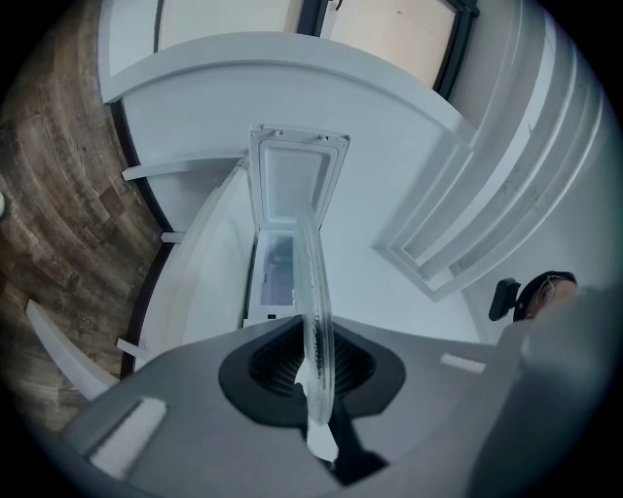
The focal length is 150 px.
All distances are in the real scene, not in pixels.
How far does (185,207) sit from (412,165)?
1.239 m

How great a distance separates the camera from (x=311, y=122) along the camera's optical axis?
0.449 metres

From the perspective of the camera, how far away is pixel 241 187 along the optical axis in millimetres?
330

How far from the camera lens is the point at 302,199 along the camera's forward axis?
0.450 meters

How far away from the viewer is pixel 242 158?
0.479m

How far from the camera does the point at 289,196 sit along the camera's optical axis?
0.438 metres

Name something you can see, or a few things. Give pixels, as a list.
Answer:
- plate [313,293]

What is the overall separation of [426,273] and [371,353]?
4.338ft

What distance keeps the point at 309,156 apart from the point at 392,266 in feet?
3.415

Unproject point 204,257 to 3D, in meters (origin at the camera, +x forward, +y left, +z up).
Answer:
(0.180, 0.147, -0.014)

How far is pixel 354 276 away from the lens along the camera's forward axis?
91.2 centimetres

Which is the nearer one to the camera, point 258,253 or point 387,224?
point 258,253

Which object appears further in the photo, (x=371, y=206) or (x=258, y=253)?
(x=371, y=206)

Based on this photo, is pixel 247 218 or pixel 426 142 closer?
pixel 247 218

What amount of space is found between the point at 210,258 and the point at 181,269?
0.047m

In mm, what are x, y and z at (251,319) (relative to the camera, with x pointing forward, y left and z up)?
(346, 152, -189)

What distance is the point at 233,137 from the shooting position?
0.447 metres

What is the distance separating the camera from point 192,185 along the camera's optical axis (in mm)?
574
